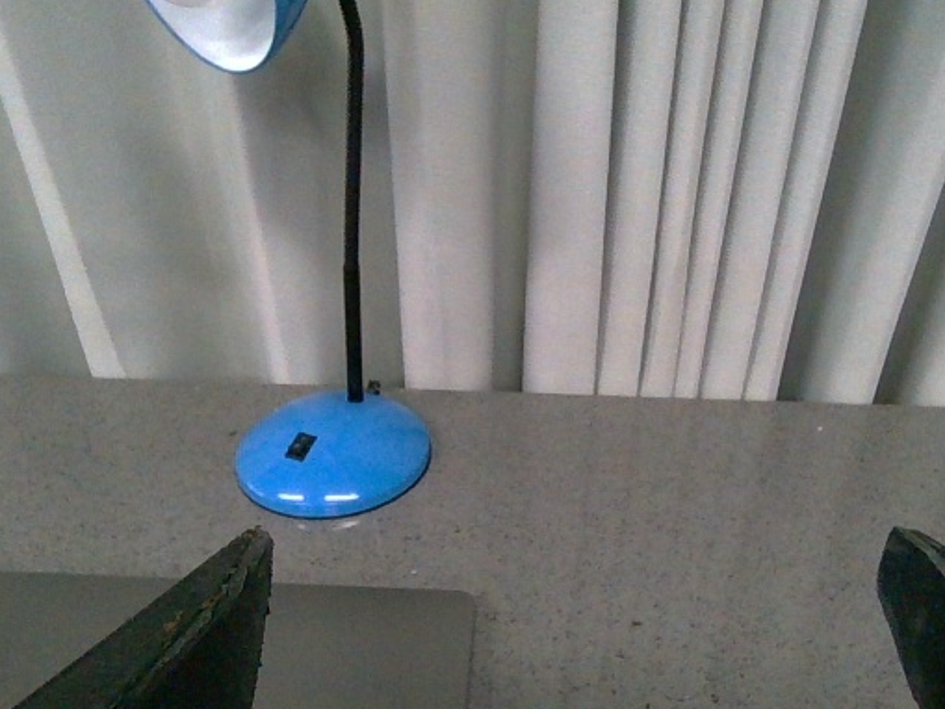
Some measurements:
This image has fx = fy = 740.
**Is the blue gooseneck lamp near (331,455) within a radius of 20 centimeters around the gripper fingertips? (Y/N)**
N.

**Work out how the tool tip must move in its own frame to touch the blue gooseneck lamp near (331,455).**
Left: 12.9 centimeters, down: 22.9 centimeters, forward: 34.3 centimeters.

